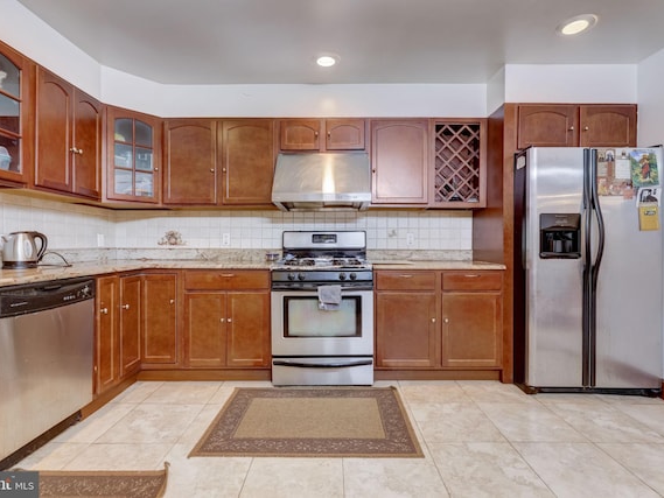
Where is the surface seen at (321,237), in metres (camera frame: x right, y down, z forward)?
(-0.10, -0.11, 3.46)

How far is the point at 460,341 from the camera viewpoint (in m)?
2.93

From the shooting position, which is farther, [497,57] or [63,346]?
[497,57]

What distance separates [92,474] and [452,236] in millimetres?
3149

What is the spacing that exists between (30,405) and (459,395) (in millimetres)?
2582

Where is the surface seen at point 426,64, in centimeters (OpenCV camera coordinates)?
(75, -147, 294)

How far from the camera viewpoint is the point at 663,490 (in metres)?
1.63

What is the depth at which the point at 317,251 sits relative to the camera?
3476 millimetres

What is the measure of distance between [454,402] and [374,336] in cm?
73

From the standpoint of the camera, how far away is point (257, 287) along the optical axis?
2.92 m

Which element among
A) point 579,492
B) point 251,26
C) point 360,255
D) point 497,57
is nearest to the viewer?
point 579,492

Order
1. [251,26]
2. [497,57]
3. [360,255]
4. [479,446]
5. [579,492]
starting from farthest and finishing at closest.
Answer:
[360,255]
[497,57]
[251,26]
[479,446]
[579,492]

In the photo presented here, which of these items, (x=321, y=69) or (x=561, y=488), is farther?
(x=321, y=69)

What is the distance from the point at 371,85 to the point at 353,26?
0.90m

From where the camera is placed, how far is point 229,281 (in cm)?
291

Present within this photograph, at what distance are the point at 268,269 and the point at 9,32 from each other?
6.95ft

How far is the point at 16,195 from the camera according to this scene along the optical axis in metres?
2.48

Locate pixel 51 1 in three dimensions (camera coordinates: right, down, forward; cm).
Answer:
(-166, -147, 218)

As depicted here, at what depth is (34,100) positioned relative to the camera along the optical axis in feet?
7.17

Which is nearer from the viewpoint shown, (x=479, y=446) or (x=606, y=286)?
(x=479, y=446)

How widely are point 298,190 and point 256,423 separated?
1.75 meters

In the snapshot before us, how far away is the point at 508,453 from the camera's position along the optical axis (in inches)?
75.8

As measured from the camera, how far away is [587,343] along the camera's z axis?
265cm
